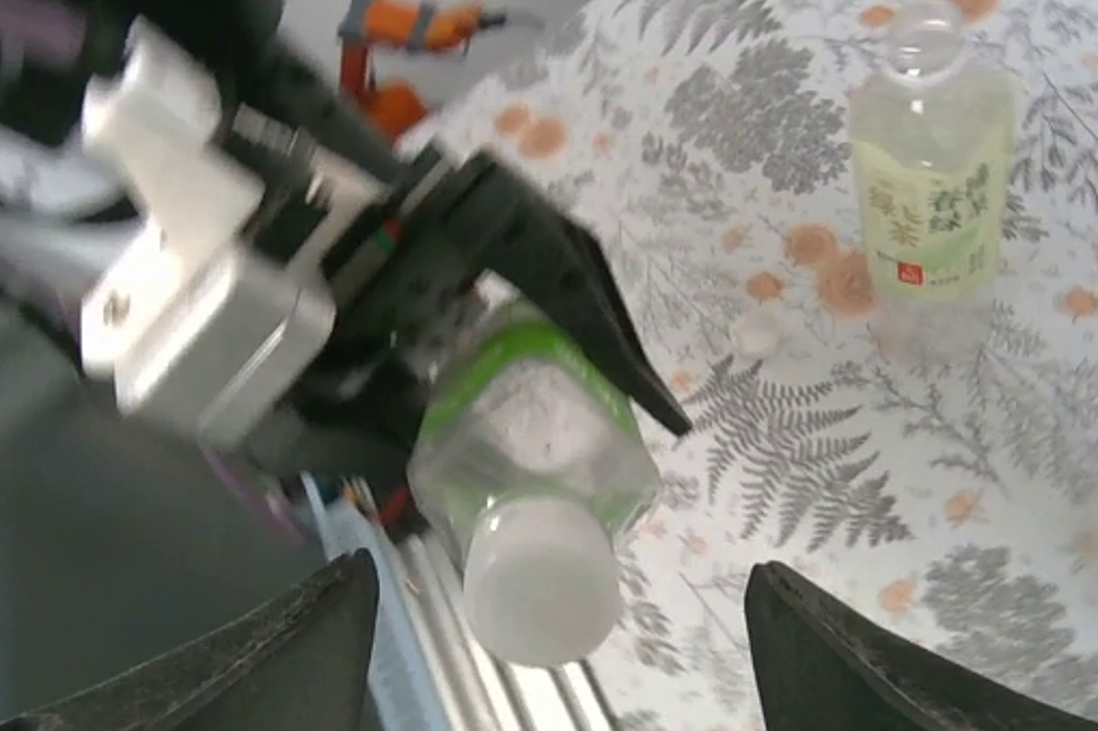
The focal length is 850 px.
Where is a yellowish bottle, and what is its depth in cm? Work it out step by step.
Location: (932, 169)
Edge pixels: (855, 181), (1006, 181)
Size in pixels = 1006 - 855 = 151 px
Real size ≈ 6.1 cm
Distance = focal length × real size / size in pixels = 850 × 6.1 / 151 = 34.3 cm
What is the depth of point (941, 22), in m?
0.310
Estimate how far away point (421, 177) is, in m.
0.212
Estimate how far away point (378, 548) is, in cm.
57.8
